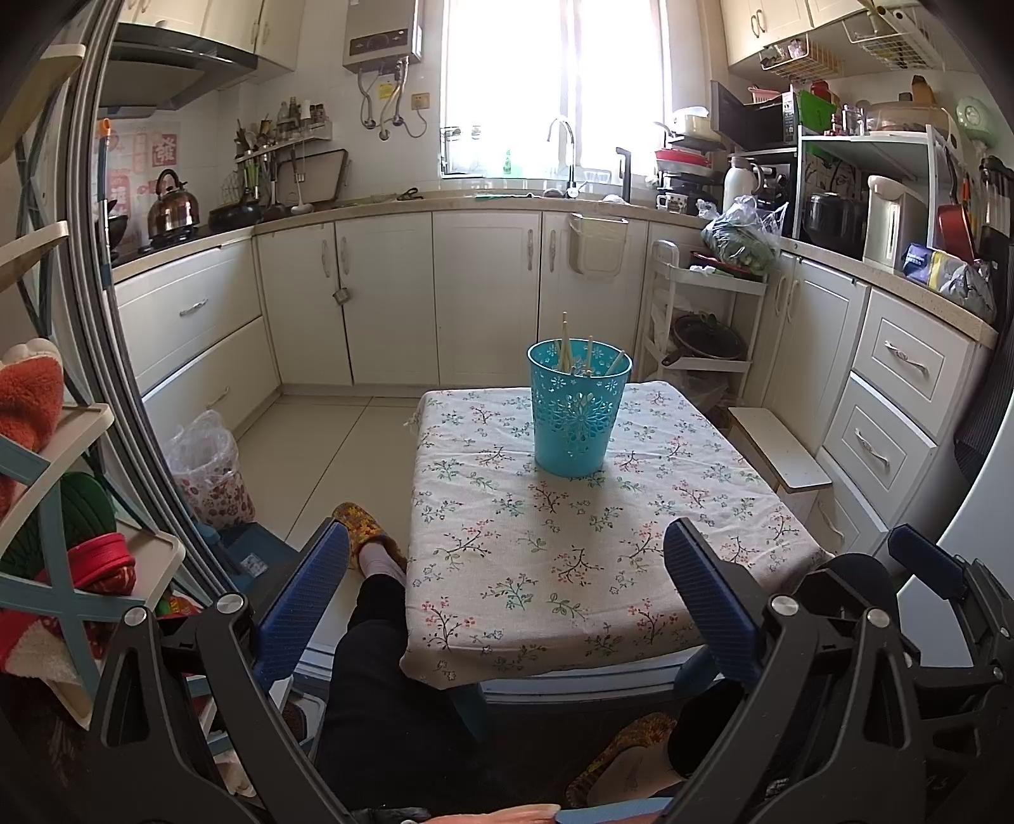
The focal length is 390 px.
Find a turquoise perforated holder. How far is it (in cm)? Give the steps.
Position in the image: (578, 409)
Opposite edges: (532, 408), (618, 408)
Size in pixels = 618 - 532 = 86 px
Physical size ~ 11.0 cm
Depth = focal length * physical size / size in pixels = 390 * 11.0 / 86 = 49.9 cm
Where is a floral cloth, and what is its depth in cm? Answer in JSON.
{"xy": [570, 558], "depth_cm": 40.0}
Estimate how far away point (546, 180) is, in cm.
157.8
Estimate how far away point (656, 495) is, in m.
0.49
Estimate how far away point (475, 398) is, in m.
0.71
